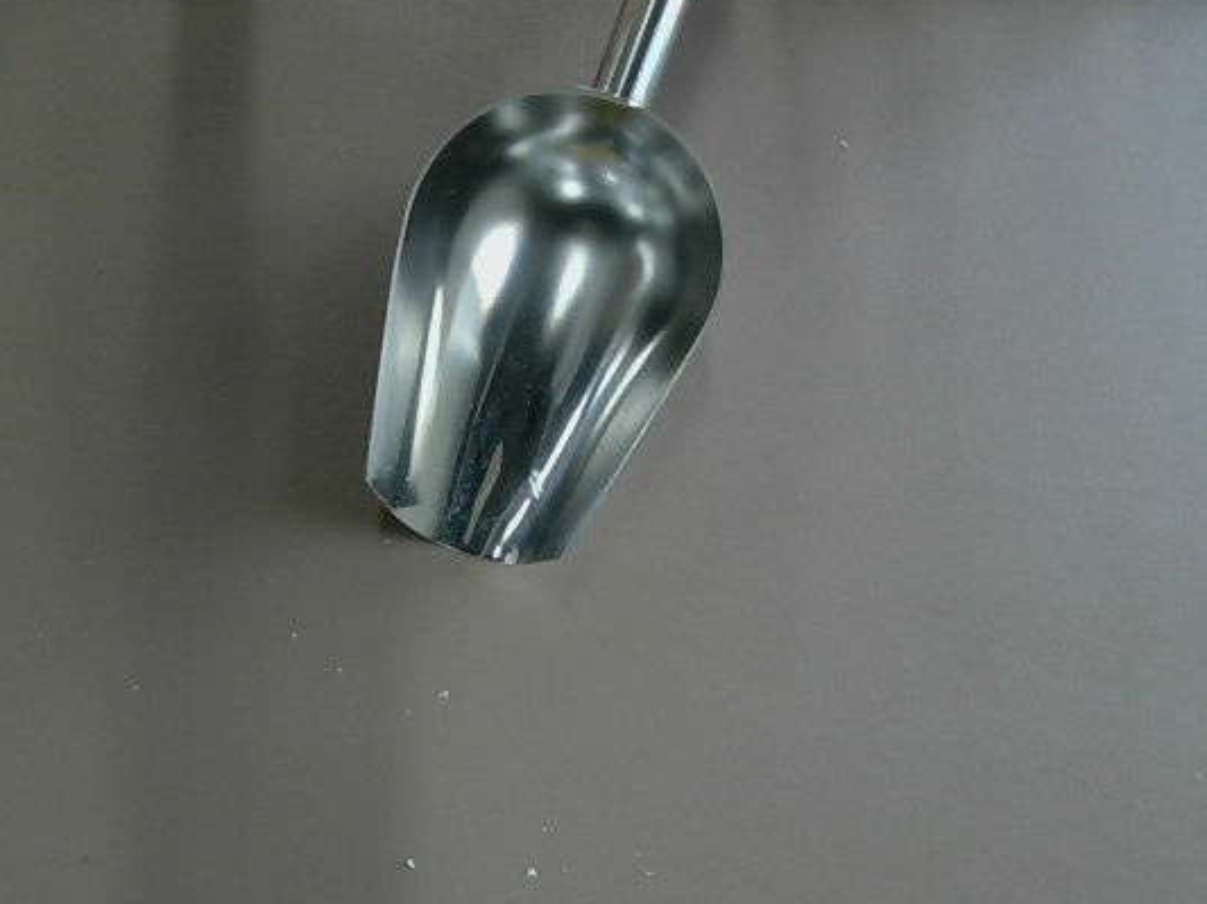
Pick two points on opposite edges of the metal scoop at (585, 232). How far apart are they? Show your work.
Real size ≈ 9.3 cm
Endpoints: (411, 197), (720, 259)
Size in pixels = √((720 − 411)² + (259 − 197)²) = 315 px
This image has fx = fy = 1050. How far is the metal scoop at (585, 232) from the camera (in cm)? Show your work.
Depth = focal length × real size / size in pixels = 1050 × 9.3 / 315 = 31.0 cm
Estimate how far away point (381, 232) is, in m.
0.353
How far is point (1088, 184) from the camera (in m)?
0.354
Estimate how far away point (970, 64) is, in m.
0.356
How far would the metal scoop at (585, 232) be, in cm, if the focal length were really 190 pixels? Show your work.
Depth = focal length × real size / size in pixels = 190 × 9.3 / 315 = 5.6 cm
